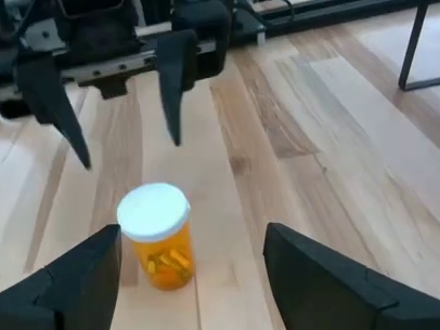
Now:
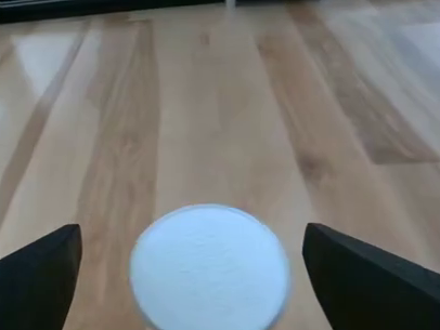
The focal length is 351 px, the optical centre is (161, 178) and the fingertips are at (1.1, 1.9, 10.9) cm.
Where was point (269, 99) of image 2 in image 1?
[215, 124]
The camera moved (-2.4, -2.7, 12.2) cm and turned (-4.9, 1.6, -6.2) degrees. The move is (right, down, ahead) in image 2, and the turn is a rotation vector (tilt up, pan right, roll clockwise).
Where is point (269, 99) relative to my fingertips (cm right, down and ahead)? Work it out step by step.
Match in image 1: (215, 124)
Lens distortion: small
Corrected for the turn = (215, 124) rotated by (4.9, -1.6, 6.2) degrees = (213, 99)
Parallax in x = 213 - 269 = -56 px
Pixels from centre = 213 - 161 = 52 px
Depth = (focal length · move right - pixels from centre · move ahead) / parallax = (351 · (-2.4) - 52 · 12.2) / (-56) = (-842.4 - 634.4) / (-56) = -1476.8 / (-56) = 26.4 cm
Right of the camera = (x - centre x) · depth / focal length = (269 - 161) · 26.4 / 351 = 8.1 cm
Down from the camera = (y - centre y) · depth / focal length = (99 - 178) · 26.4 / 351 = -5.9 cm
From the fingertips = (right, down, depth) - fingertips = (8.1, -5.9, 26.4) - (1.1, 1.9, 10.9) = (7.0, -7.8, 15.5) cm
Between the fingers? no
